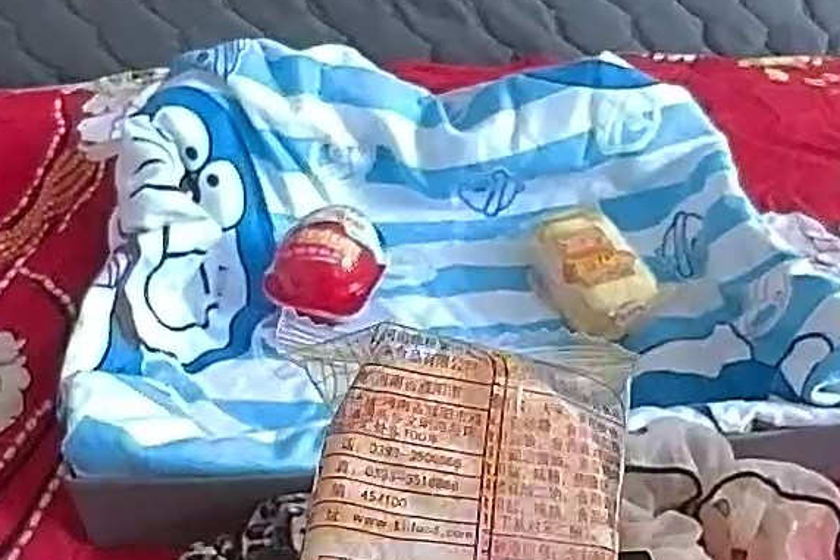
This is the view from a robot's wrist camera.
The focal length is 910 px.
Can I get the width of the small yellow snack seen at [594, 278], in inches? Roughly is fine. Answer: Approximately 2 inches.
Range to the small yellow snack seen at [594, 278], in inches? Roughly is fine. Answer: 16 inches, roughly.
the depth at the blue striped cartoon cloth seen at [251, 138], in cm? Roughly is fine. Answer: Close to 44 centimetres.
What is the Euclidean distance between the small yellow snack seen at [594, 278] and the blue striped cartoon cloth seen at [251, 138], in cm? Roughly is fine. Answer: Roughly 18 centimetres.
